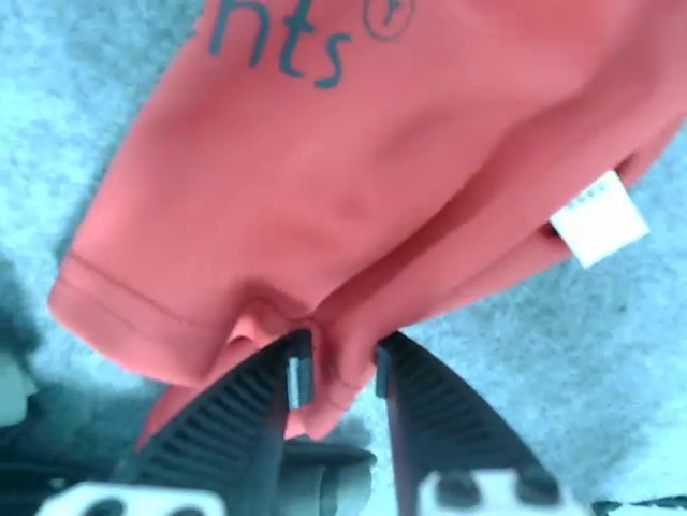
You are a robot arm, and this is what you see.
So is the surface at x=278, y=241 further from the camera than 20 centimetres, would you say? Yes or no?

No.

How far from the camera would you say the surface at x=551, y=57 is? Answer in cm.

10.1 centimetres.

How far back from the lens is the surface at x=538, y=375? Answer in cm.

17.7 centimetres.

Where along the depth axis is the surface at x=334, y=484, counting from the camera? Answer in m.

0.159 metres.

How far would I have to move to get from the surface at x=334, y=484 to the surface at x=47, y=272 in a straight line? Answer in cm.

10.7 centimetres.

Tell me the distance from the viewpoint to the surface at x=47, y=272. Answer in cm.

12.6 centimetres.

